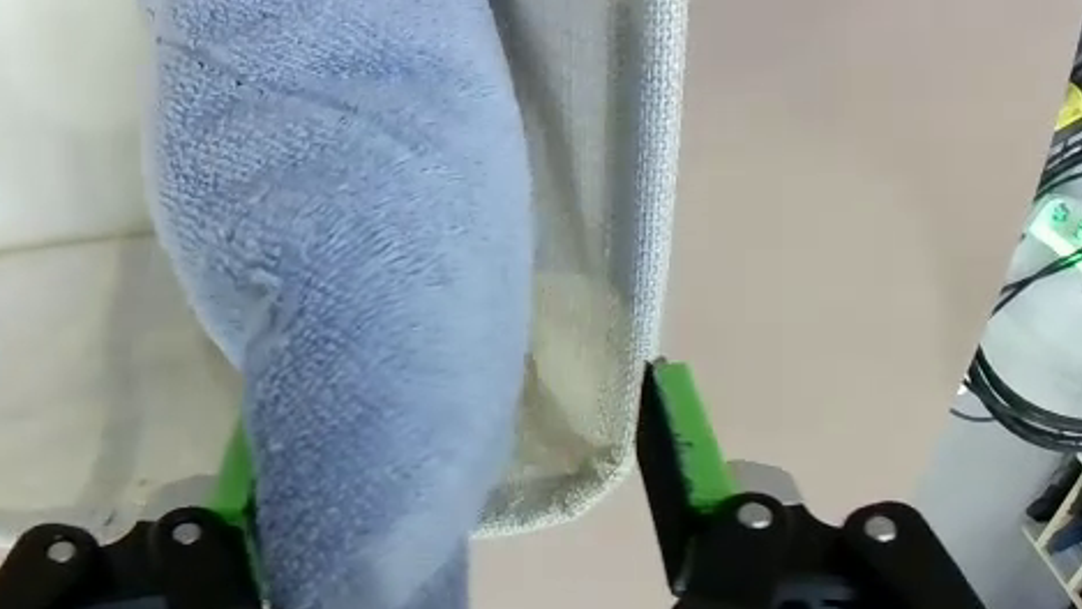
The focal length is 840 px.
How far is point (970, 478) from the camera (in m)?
2.208
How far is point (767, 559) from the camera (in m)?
0.091
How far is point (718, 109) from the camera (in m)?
0.310
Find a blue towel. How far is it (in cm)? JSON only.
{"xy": [340, 181], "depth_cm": 13.0}
